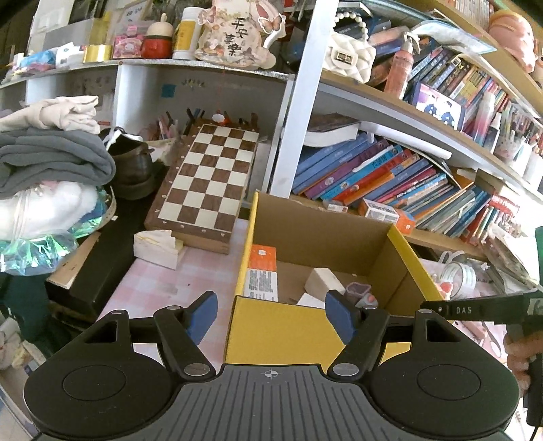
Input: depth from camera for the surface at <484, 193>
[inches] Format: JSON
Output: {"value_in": 23.1}
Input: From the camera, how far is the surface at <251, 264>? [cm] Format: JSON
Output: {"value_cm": 33.2}
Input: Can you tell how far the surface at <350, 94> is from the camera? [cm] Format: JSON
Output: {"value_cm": 50.7}
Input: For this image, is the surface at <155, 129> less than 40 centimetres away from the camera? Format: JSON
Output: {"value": false}
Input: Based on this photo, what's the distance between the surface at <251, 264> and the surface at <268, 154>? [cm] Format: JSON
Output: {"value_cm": 30.4}
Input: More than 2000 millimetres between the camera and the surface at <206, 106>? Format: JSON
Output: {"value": false}
